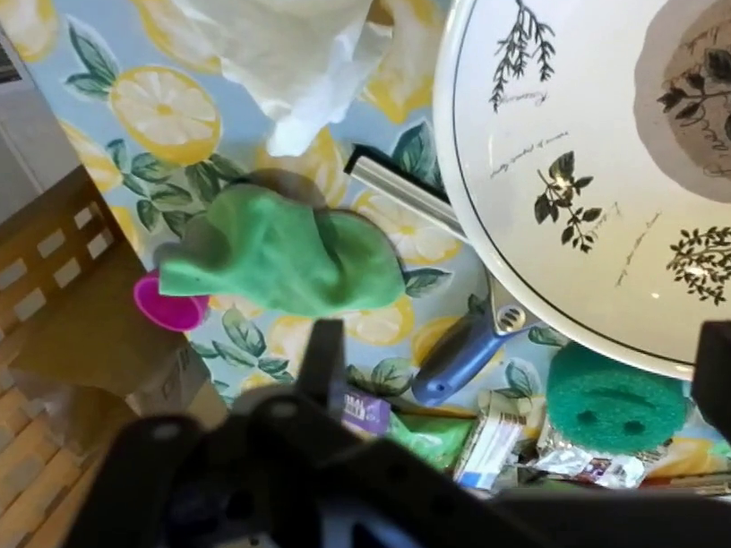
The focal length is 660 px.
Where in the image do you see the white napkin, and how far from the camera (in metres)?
(265,15), 0.330 metres

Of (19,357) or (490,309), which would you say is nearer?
(490,309)

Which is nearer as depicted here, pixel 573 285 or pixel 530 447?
pixel 573 285

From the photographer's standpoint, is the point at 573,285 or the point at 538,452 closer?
the point at 573,285

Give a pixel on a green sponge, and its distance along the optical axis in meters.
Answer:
[613, 395], 0.460 meters

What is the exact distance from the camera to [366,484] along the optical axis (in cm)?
8.8

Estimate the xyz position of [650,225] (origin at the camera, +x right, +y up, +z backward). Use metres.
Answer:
(0.171, 0.029, -0.385)

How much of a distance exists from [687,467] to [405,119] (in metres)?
0.382

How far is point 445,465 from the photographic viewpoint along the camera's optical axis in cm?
61.1

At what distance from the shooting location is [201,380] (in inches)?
35.96

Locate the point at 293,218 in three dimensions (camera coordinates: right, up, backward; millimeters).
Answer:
(-49, 38, -453)

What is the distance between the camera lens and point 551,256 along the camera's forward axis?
38.5 cm

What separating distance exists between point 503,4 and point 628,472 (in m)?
0.416

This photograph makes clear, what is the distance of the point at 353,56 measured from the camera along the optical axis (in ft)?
1.133

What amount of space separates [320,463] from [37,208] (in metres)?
0.838

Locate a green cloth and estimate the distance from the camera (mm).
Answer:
(287, 252), 470 mm

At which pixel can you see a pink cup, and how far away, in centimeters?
(170, 304), 55.3 centimeters

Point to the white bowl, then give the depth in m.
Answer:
[587,79], 0.342 m

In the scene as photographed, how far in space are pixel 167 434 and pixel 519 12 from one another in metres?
0.273

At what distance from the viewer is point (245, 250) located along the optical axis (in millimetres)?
472

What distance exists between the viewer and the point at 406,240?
0.468 meters

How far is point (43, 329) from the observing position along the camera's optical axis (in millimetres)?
822
